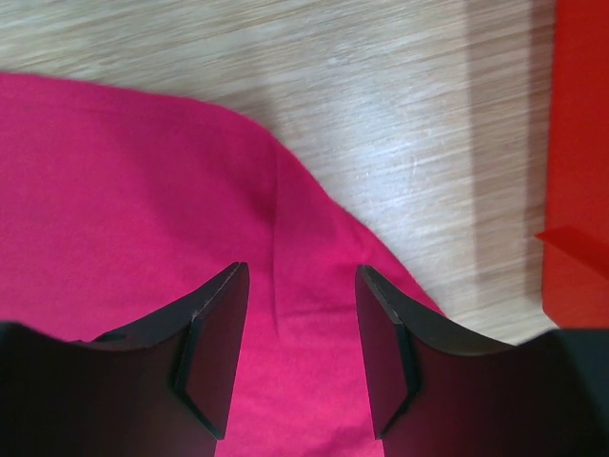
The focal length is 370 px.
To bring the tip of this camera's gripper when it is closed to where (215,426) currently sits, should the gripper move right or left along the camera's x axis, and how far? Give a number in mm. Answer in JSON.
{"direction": "left", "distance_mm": 21}

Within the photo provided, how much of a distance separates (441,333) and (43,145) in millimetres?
167

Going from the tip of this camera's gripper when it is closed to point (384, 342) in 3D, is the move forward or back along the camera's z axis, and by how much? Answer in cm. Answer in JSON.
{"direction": "back", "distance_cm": 5.7}

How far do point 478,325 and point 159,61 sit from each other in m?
0.214

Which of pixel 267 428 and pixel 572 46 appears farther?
pixel 267 428

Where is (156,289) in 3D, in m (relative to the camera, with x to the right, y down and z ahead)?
(-0.074, 0.031, 0.183)

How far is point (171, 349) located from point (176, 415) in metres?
0.015

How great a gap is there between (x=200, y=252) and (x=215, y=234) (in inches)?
0.47

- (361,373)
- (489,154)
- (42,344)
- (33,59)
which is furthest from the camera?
(361,373)

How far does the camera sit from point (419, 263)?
19.7cm

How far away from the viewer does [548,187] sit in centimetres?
18.6

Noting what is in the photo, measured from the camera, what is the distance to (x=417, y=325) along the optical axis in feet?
0.278

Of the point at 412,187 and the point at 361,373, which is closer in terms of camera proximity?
the point at 412,187

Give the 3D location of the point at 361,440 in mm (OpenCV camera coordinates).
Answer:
(36, 138, 241)

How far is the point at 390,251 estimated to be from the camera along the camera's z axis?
191 mm

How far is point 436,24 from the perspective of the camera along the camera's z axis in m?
0.154

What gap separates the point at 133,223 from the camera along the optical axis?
6.68 inches

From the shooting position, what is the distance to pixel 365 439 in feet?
0.792

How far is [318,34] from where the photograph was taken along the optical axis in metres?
0.150

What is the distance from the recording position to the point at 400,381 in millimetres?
78

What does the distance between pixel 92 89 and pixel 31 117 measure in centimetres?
2.8

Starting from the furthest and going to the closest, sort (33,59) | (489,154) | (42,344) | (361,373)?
(361,373) → (489,154) → (33,59) → (42,344)

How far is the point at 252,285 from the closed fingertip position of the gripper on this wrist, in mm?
47

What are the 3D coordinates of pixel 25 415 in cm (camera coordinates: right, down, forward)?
(-2.8, 1.9, 3.7)

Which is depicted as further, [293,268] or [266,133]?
[293,268]

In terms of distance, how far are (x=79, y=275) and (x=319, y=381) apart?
140mm

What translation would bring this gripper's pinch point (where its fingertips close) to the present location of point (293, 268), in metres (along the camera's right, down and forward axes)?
(-0.003, 0.003, 0.038)
